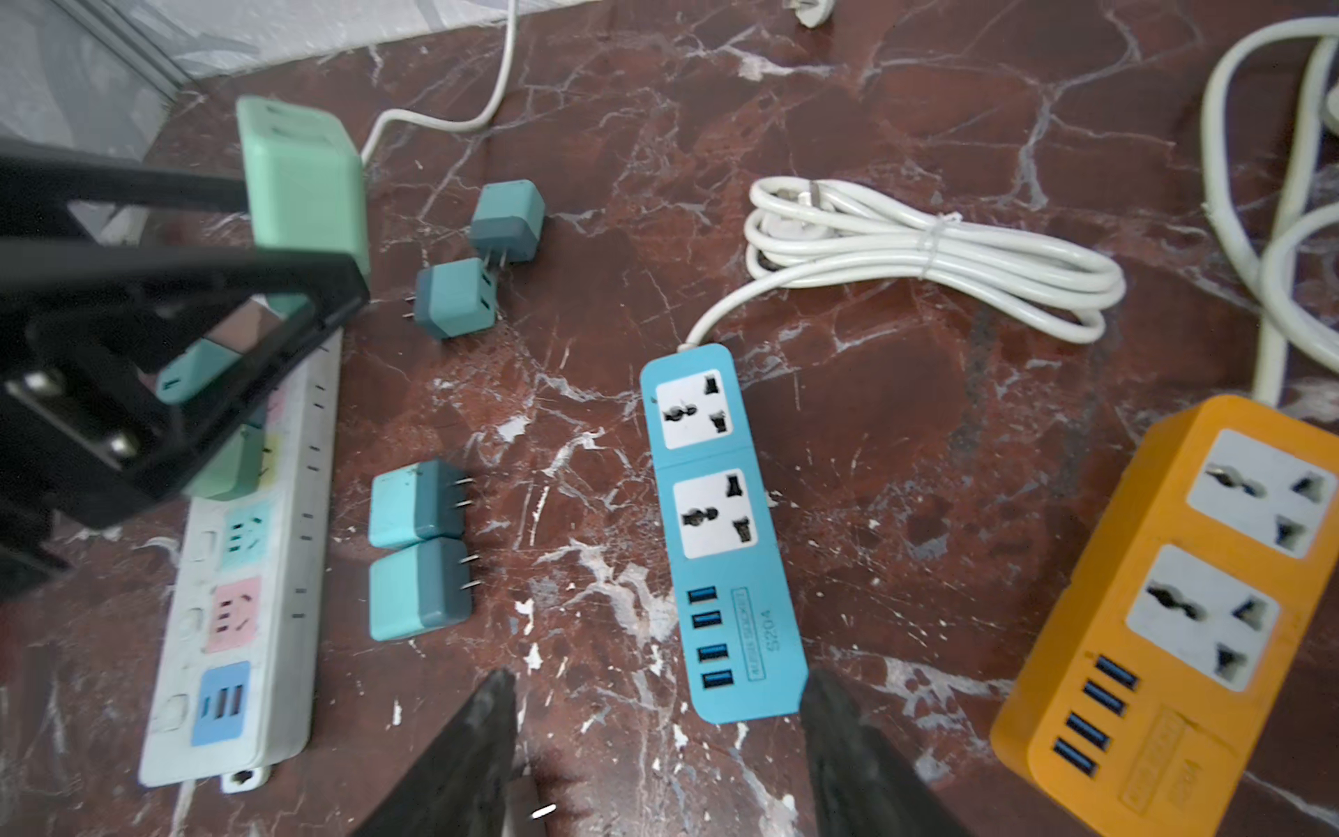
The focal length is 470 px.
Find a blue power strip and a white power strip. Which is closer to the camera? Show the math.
Blue power strip: at (715, 536), depth ≈ 21.5 cm
White power strip: at (240, 624), depth ≈ 26.3 cm
Compare the depths: 21.5 < 26.3
Answer: blue power strip
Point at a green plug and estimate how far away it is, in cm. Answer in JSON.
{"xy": [300, 173], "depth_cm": 12.2}
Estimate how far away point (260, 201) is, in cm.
12.2
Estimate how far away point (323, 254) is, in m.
0.13
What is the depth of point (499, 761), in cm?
8.5
